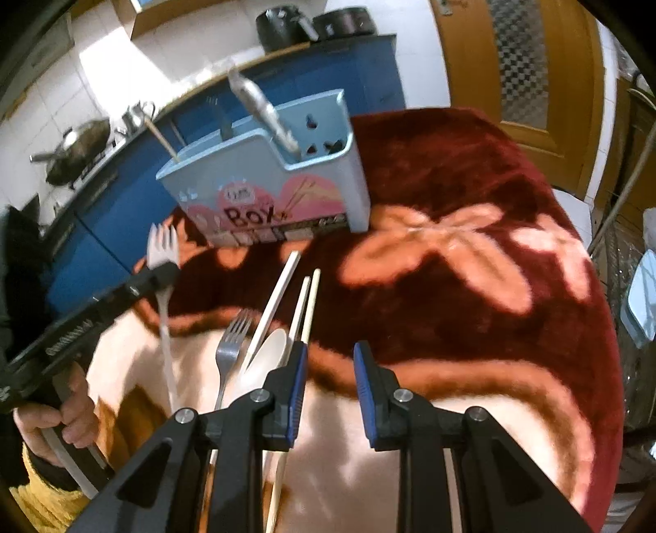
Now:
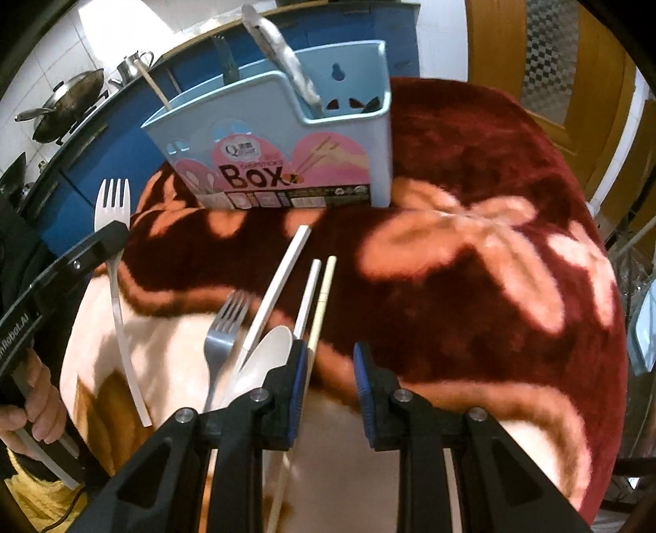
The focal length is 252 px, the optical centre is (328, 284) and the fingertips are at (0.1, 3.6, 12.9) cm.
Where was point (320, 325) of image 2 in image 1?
[309, 327]
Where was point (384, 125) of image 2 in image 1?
[350, 163]
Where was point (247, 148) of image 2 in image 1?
[244, 193]
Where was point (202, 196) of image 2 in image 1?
[211, 235]
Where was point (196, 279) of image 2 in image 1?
[208, 304]
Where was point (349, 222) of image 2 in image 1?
[333, 247]
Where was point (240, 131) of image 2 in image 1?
[237, 179]
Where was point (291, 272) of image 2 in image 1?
[286, 290]
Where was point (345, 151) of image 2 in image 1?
[321, 188]
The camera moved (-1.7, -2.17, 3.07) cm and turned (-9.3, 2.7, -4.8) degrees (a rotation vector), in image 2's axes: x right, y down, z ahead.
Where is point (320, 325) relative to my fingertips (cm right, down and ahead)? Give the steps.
In image 1: (309, 327)
Lens distortion: small
With the camera's turn undone = (309, 327) rotated by (9.3, -2.7, 4.8) degrees = (296, 284)
Shift in y = 284 − 325 = -41 px
Pixels from centre = 284 − 284 = 0 px
Depth = (focal length × move down − pixels from centre × move ahead) / shift = (252 × (-2.17) − 0 × 3.07) / (-41) = (-546.84 − 0) / (-41) = -546.84 / (-41) = 13.3 cm
Right of the camera = (x − centre x) × depth / focal length = (320 − 328) × 13.3 / 252 = -0.4 cm
Down from the camera = (y − centre y) × depth / focal length = (325 − 284) × 13.3 / 252 = 2.2 cm
From the fingertips = (right, down, depth) − fingertips = (-0.4, 2.2, 13.3) − (0.1, 3.6, 12.9) = (-0.5, -1.4, 0.4) cm
Between the fingers? maybe
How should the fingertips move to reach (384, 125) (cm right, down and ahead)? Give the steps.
In image 1: (350, 163)
Lens distortion: too large to triangulate
Depth by eye ≈ 12.4 cm
Right of the camera ≈ 3.3 cm
Down from the camera ≈ -9.3 cm
From the fingertips = (right, down, depth) − fingertips = (3.3, -9.3, 12.4) − (0.1, 3.6, 12.9) = (3.2, -12.9, -0.5) cm
Between the fingers? no
